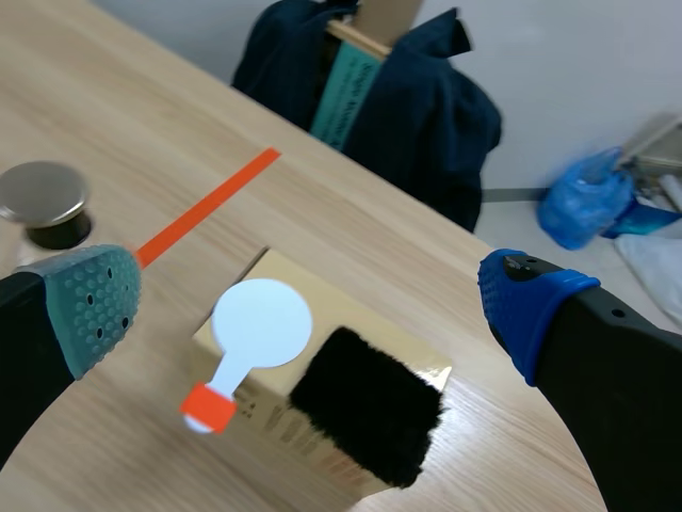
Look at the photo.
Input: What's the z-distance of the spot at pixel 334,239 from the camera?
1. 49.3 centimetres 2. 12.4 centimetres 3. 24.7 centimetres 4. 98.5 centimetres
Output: 1. 49.3 centimetres
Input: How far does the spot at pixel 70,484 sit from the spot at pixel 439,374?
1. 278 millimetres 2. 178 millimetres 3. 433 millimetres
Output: 1. 278 millimetres
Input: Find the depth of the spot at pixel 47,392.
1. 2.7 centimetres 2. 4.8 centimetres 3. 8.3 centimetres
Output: 3. 8.3 centimetres
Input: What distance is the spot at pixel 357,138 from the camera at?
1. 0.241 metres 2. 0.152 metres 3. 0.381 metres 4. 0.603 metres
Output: 4. 0.603 metres
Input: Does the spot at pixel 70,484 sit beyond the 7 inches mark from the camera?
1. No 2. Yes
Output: 2. Yes
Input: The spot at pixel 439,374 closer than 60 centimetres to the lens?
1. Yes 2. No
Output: 1. Yes
